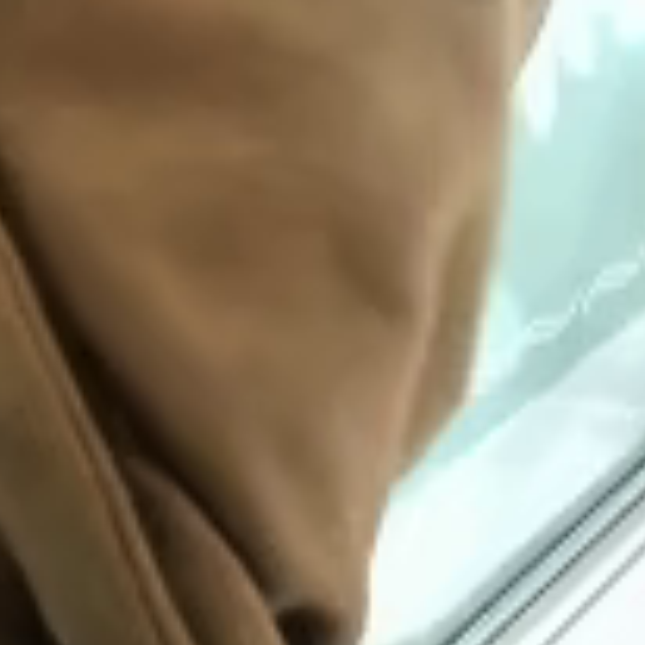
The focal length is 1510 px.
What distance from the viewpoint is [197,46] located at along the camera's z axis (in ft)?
0.622

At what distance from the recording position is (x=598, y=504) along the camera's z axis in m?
0.436

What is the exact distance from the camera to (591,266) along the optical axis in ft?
1.283

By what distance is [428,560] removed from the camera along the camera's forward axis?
14.41 inches

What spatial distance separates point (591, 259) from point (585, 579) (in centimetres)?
9.3

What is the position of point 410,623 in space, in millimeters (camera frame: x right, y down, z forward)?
(22, 74, 367)

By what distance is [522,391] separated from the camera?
0.380 metres

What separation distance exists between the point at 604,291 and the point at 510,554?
74mm

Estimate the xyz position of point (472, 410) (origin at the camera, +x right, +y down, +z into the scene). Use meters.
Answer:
(0.036, 0.021, 0.363)

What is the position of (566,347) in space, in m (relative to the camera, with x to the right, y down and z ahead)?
(0.063, 0.007, 0.393)

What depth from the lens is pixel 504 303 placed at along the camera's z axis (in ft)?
1.184

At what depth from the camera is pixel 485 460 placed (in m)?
0.374

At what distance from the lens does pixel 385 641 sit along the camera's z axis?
1.182 feet

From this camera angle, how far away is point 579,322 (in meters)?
0.394

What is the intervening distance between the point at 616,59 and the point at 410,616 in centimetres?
14.5
